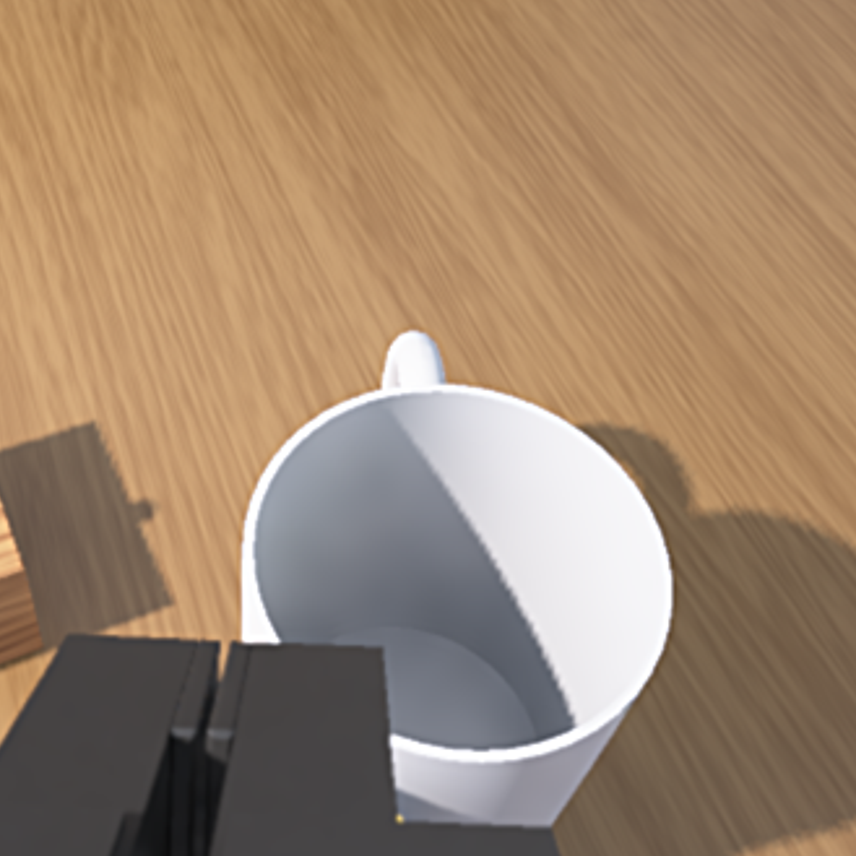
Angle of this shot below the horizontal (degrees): 52
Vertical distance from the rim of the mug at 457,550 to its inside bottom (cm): 9.3
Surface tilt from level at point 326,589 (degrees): 88
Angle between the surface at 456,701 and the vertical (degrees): 90
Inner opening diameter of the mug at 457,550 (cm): 7.3
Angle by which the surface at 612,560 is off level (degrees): 89
